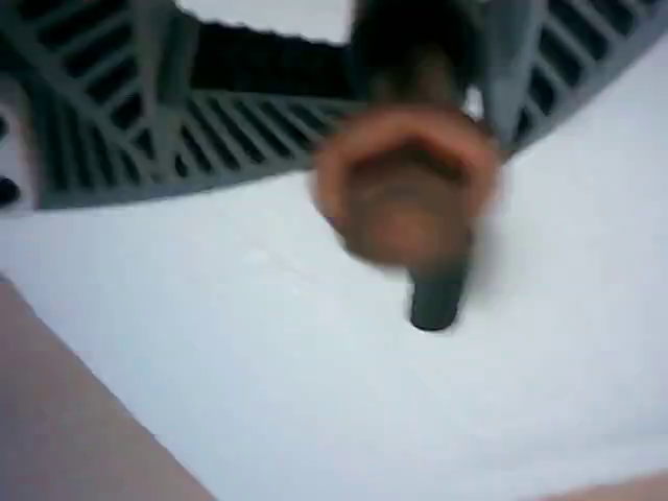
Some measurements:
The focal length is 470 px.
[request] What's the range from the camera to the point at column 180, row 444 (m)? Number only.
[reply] 0.23
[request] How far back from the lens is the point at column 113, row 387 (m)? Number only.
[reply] 0.23
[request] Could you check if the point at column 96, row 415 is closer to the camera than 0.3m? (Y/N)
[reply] Y
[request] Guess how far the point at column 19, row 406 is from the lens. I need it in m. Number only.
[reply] 0.22
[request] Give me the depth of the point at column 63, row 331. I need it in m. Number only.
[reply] 0.24
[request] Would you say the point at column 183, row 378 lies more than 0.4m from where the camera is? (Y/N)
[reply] N
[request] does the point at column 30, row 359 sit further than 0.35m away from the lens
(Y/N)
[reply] N
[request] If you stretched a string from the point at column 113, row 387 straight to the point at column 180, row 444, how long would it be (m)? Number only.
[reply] 0.04
